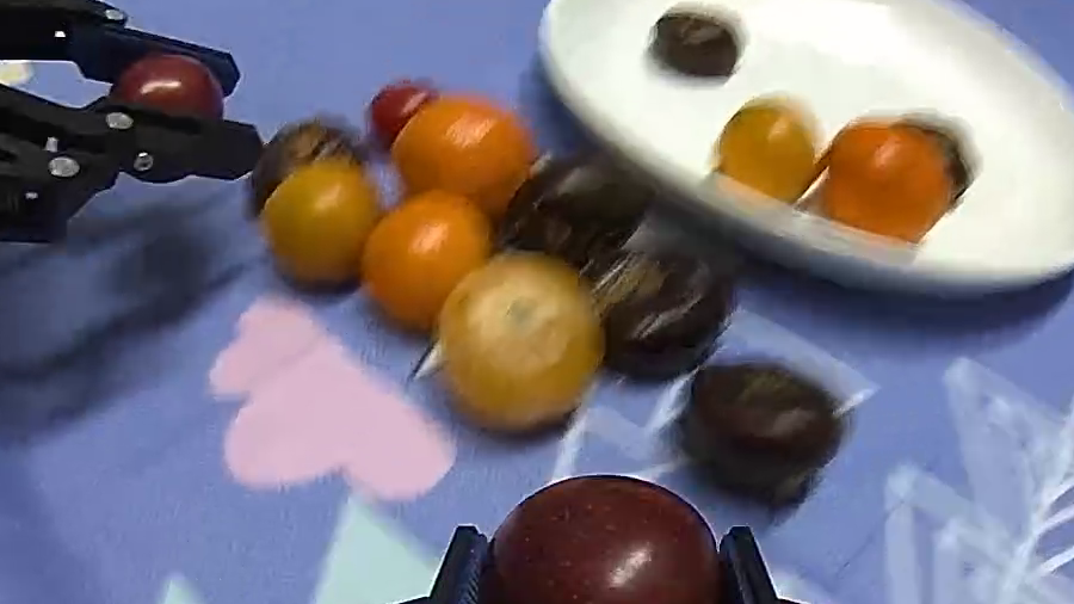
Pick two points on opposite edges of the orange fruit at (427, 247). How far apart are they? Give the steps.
Real span ≈ 4.0 cm
Endpoints: (379, 307), (467, 198)
Apparent span = √((467 - 379)² + (307 - 198)²) = 140 px
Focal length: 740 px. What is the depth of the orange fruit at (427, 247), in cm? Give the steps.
Depth = focal length · real span / apparent span = 740 · 4.0 / 140 = 21.1 cm
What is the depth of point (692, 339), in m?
0.201
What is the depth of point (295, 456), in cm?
18.0
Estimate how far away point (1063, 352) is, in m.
0.232
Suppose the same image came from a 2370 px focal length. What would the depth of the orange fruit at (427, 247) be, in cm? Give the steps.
Depth = focal length · real span / apparent span = 2370 · 4.0 / 140 = 67.7 cm
